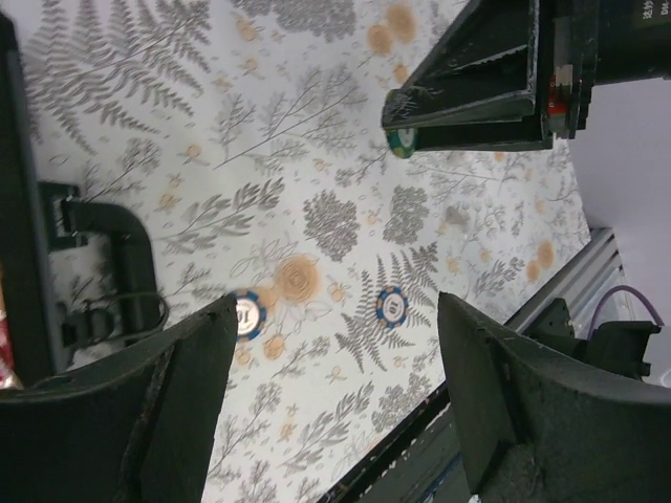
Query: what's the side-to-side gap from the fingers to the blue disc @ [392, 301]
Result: 5.2 cm right.
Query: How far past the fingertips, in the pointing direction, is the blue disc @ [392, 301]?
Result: Approx. 14.1 cm.
